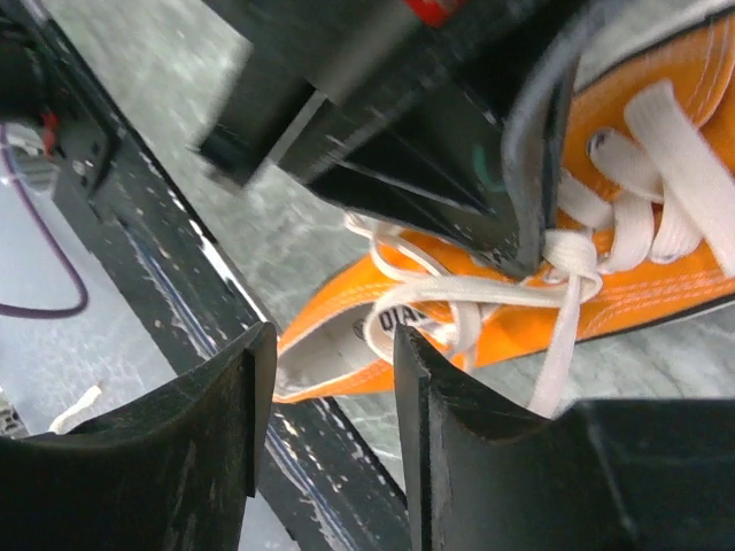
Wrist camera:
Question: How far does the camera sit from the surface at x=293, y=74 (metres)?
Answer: 0.080 m

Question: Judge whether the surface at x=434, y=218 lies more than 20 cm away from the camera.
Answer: no

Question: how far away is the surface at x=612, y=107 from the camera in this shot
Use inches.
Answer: 5.9 in

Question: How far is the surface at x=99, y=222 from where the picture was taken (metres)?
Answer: 0.388 m

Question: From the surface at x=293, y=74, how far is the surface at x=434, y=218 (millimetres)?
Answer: 78 mm

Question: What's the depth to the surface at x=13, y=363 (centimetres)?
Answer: 59.4 cm

